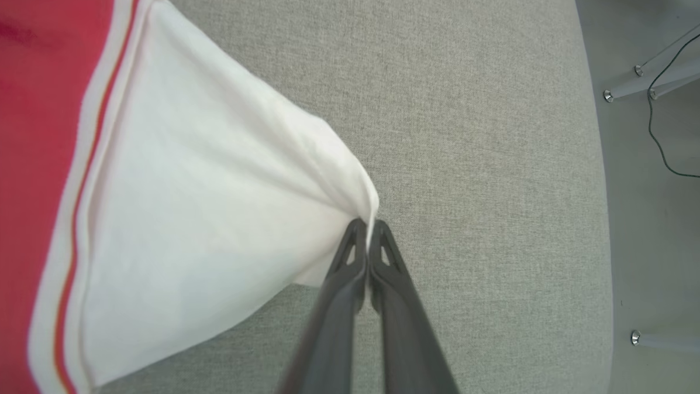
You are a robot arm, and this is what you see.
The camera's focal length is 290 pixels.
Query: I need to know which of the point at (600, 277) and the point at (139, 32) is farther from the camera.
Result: point at (600, 277)
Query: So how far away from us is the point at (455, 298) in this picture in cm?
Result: 16.1
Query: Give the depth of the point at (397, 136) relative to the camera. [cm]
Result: 16.3
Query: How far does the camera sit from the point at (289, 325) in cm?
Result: 13.8
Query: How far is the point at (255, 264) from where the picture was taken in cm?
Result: 13.7
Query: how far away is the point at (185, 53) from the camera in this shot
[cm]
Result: 13.6
